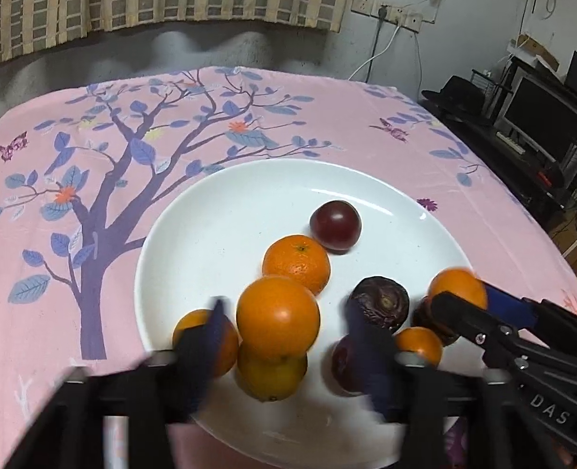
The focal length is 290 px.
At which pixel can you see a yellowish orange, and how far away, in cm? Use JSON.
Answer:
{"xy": [272, 376], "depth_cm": 12.8}

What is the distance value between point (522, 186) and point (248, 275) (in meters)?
1.03

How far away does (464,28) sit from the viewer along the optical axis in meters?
0.89

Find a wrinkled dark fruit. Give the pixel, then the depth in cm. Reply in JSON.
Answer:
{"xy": [381, 301], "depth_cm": 18.2}

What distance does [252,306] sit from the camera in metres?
0.11

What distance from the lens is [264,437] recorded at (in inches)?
4.88

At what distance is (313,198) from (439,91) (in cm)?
128.9

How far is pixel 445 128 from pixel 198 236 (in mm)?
511

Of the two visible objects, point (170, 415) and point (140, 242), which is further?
point (140, 242)

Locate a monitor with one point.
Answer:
(542, 121)

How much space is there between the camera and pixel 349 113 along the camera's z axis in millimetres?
462

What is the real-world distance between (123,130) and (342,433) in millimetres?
393

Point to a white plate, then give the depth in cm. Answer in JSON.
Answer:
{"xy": [218, 229], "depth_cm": 22.5}

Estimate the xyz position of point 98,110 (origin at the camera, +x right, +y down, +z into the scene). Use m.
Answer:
(-0.292, -0.192, 0.346)

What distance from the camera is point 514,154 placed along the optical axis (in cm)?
80.5

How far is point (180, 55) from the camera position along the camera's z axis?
2.545 feet

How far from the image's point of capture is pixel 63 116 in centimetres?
32.3

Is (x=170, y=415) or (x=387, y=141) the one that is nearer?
(x=170, y=415)

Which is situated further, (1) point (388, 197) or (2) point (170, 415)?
(1) point (388, 197)

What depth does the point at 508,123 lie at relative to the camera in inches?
42.53

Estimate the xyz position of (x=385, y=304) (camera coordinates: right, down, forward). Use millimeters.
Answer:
(65, 47, 182)
